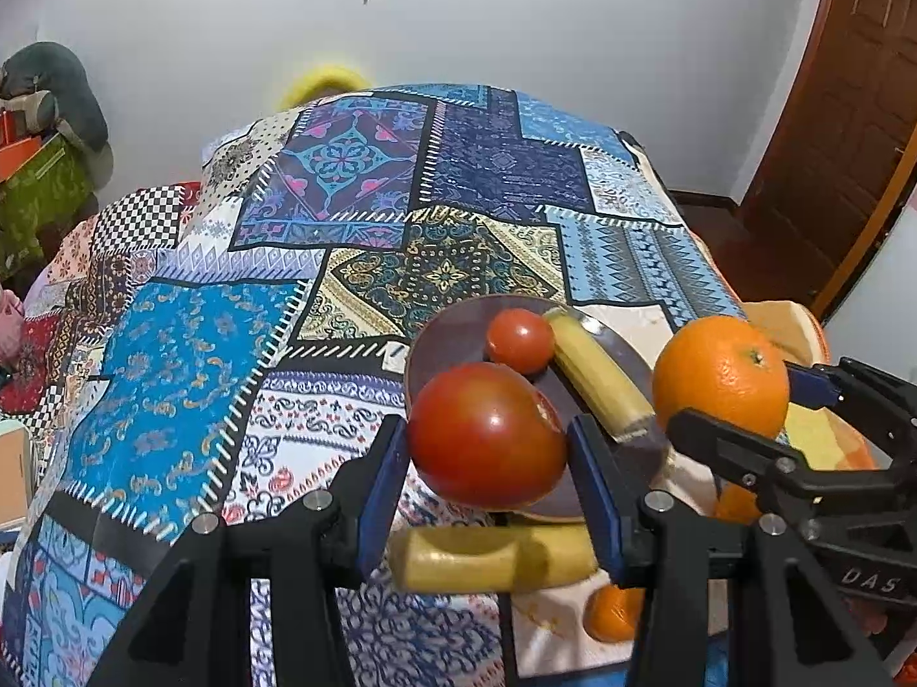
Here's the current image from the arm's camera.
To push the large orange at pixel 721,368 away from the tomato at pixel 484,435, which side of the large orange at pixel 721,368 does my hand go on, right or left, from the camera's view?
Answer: Left.
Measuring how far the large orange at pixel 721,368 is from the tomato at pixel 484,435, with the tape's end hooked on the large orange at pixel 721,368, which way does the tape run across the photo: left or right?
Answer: Left.
